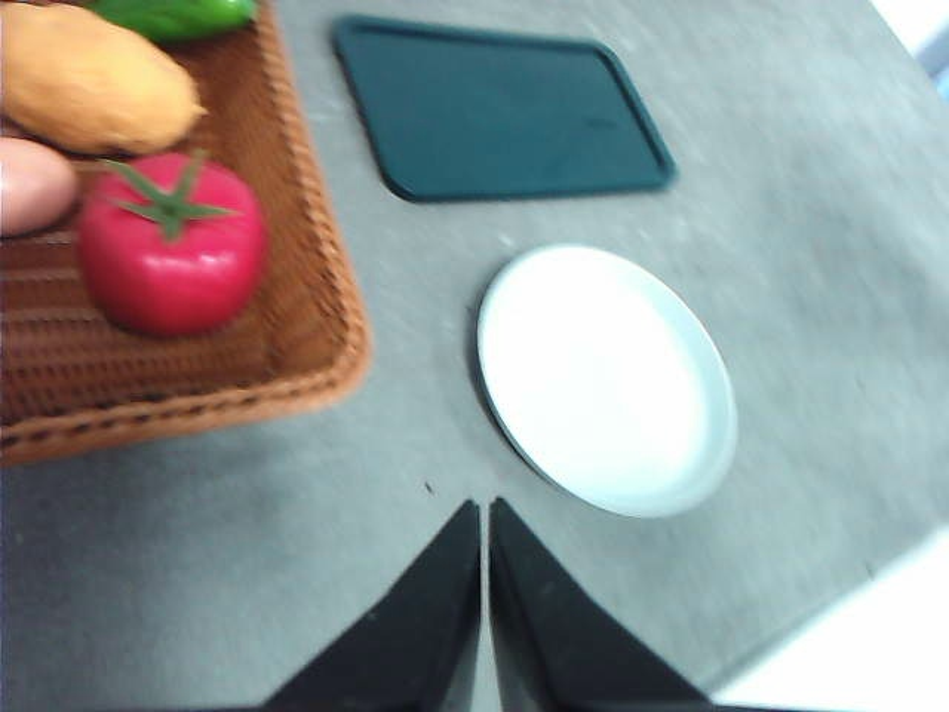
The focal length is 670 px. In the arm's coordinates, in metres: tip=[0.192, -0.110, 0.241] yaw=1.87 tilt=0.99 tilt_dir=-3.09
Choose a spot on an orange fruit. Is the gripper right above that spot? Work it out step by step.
Orange fruit: at (92, 82)
Spot straight below the gripper: (307, 688)
Gap right in the image ≈ -0.147 m
Gap up in the image ≈ 0.237 m
Image right, in the arm's axes = (cos(yaw), sin(yaw)) = (cos(1.87), sin(1.87)) = (-0.295, 0.956)
Image up, in the arm's axes = (-sin(yaw), cos(yaw)) = (-0.956, -0.295)
Move = gap right × image right + gap up × image up = -0.147 × (-0.295, 0.956) + 0.237 × (-0.956, -0.295) = (-0.183, -0.210) m
Target = tip + move = (0.192, -0.110) + (-0.183, -0.210) = (0.009, -0.320) m
Distance to move = √((-0.183)² + (-0.210)²) = 0.279 m
Lined up (within 0.02 m)? 0.279 ≥ 0.02, so no
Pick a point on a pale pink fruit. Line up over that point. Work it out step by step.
Pale pink fruit: at (31, 180)
Spot straight below the gripper: (307, 688)
Gap right in the image ≈ -0.159 m
Gap up in the image ≈ 0.189 m
Image right, in the arm's axes = (cos(yaw), sin(yaw)) = (cos(1.87), sin(1.87)) = (-0.295, 0.956)
Image up, in the arm's axes = (-sin(yaw), cos(yaw)) = (-0.956, -0.295)
Move = gap right × image right + gap up × image up = -0.159 × (-0.295, 0.956) + 0.189 × (-0.956, -0.295) = (-0.134, -0.208) m
Target = tip + move = (0.192, -0.110) + (-0.134, -0.208) = (0.058, -0.318) m
Distance to move = √((-0.134)² + (-0.208)²) = 0.247 m
Lined up before the move (within 0.02 m)? 0.247 ≥ 0.02, so no
